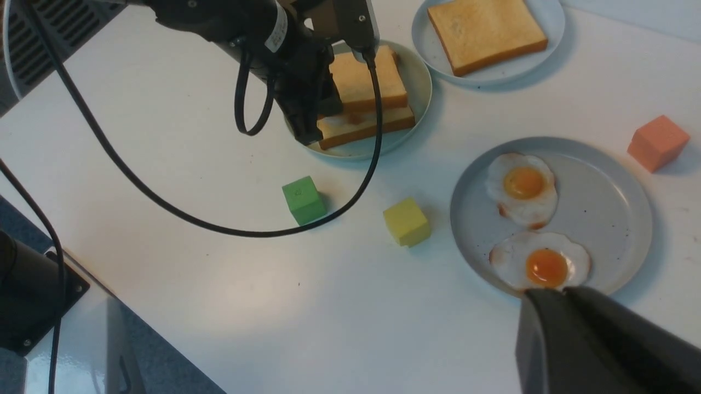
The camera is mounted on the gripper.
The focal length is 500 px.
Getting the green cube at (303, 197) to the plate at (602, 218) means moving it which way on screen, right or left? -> Right
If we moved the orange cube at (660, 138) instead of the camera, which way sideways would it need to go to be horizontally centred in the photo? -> Left
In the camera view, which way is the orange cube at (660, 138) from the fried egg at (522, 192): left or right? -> Right
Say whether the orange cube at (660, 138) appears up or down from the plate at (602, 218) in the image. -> Up
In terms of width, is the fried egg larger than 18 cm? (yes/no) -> No
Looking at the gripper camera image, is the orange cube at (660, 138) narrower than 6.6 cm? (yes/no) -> Yes
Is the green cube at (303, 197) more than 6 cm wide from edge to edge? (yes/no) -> No
